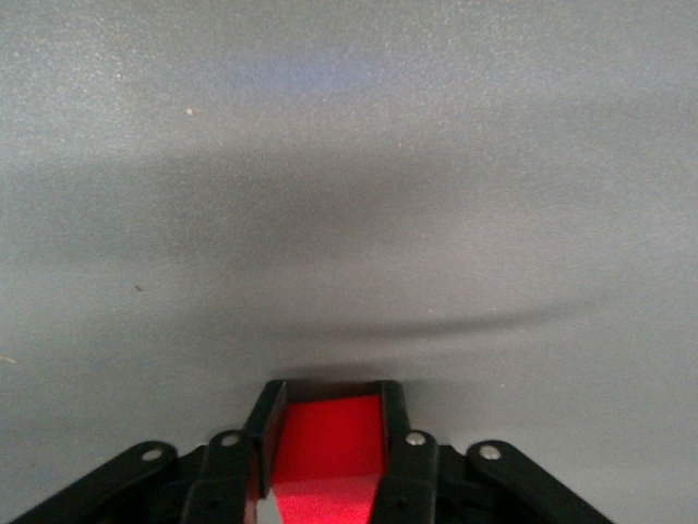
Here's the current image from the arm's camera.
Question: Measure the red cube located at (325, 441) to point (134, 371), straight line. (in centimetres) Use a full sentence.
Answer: The straight-line distance between the red cube located at (325, 441) and point (134, 371) is 6.9 cm.

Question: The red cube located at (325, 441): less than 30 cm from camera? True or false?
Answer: True

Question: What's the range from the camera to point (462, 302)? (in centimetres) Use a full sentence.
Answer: From the lens, point (462, 302) is about 13.6 cm away.

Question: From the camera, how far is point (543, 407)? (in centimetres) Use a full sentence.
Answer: Point (543, 407) sits 15.0 cm from the camera.

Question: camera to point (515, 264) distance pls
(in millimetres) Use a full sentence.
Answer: Point (515, 264) appears at a camera distance of 133 mm.

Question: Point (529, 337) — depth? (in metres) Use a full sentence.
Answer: From the lens, point (529, 337) is about 0.141 m away.

